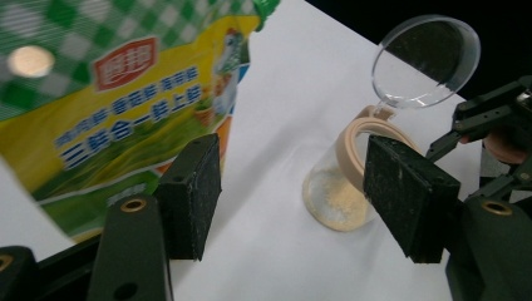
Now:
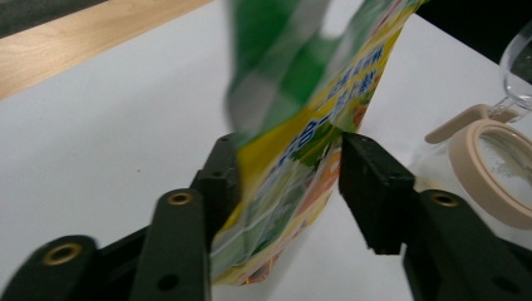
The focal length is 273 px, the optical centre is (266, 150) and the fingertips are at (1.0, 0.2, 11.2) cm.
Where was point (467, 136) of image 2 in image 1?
[346, 132]
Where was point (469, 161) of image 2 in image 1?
[344, 152]
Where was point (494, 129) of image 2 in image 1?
[373, 125]
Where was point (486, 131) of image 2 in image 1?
[365, 126]
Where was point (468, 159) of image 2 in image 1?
[344, 151]
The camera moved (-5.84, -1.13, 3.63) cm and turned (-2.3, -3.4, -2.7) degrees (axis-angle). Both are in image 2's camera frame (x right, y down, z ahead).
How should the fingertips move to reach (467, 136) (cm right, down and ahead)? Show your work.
In image 1: (346, 132)
Lens distortion: small
Corrected for the turn = (346, 132) rotated by (2.3, 3.4, 2.7) degrees = (365, 125)
Disparity in x = 365 - 467 = -102 px
Pixels from centre = 365 - 266 = 99 px
Depth = (focal length * move right - pixels from centre * move ahead) / disparity = (273 * (-5.84) - 99 * 3.63) / (-102) = (-1594.32 - 359.37) / (-102) = -1953.69 / (-102) = 19.2 cm
Right of the camera = (x - centre x) * depth / focal length = (467 - 266) * 19.2 / 273 = 14.1 cm
Down from the camera = (y - centre y) * depth / focal length = (136 - 150) * 19.2 / 273 = -1.0 cm
Offset = (right, down, depth) - fingertips = (14.1, -1.0, 19.2) - (1.0, 0.2, 11.2) = (13.1, -1.2, 8.0) cm
Would closing now pinch that exact spot? no
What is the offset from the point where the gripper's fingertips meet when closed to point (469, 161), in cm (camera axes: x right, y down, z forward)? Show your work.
In image 1: (344, 152)
Lens distortion: small
Corrected for the turn = (344, 152) rotated by (2.3, 3.4, 2.7) degrees = (362, 145)
Disparity in x = 362 - 469 = -107 px
Pixels from centre = 362 - 266 = 96 px
Depth = (focal length * move right - pixels from centre * move ahead) / disparity = (273 * (-5.84) - 96 * 3.63) / (-107) = (-1594.32 - 348.48) / (-107) = -1942.8 / (-107) = 18.2 cm
Right of the camera ~ 13.8 cm
Down from the camera ~ 0.7 cm
Offset = (right, down, depth) - fingertips = (13.8, 0.7, 18.2) - (1.0, 0.2, 11.2) = (12.8, 0.5, 7.0) cm
Would closing now pinch that exact spot? no
